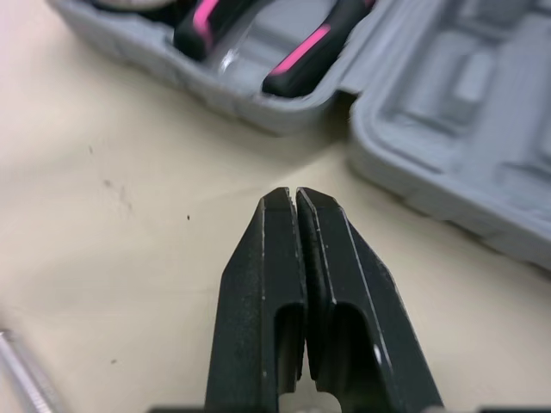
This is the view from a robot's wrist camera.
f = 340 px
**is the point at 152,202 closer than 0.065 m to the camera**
No.

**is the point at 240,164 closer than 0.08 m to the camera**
No.

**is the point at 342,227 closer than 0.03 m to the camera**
No.

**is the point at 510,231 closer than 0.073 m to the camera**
No.

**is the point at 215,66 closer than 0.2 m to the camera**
Yes.

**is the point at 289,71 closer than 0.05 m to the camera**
No.

